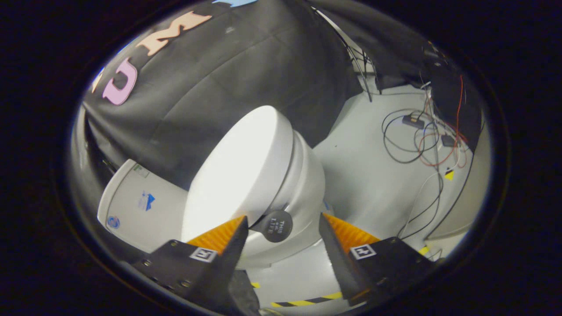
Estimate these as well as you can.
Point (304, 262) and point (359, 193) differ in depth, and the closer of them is point (304, 262).
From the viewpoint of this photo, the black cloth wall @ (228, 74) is 48 cm away.
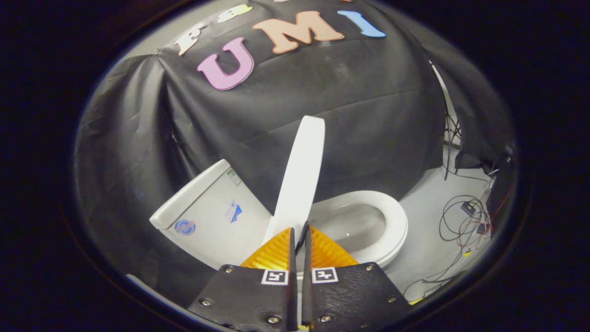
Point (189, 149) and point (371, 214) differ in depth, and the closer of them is point (371, 214).
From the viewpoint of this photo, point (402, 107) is 55 cm away.
